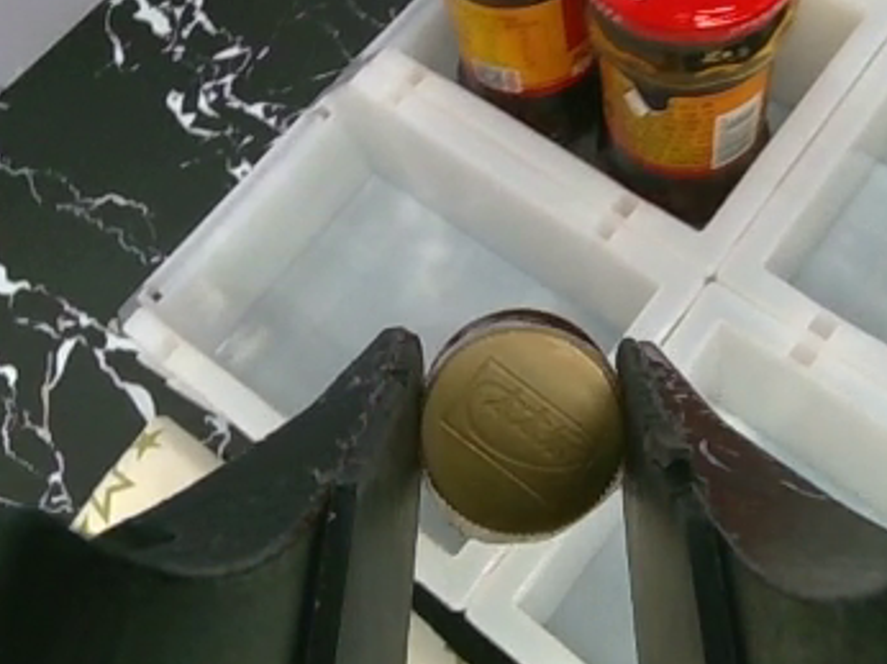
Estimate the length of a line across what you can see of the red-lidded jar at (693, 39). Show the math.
True size ≈ 5.4 cm
Opposite edges: (593, 39), (778, 39)
Apparent size = 778 − 593 = 185 px
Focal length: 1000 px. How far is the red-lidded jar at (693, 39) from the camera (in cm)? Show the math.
Depth = focal length × true size / apparent size = 1000 × 5.4 / 185 = 29.2 cm
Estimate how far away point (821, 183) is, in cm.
31.4
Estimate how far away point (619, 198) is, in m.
0.319
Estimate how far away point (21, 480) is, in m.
0.380
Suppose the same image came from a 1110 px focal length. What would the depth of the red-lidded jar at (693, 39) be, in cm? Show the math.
Depth = focal length × true size / apparent size = 1110 × 5.4 / 185 = 32.4 cm
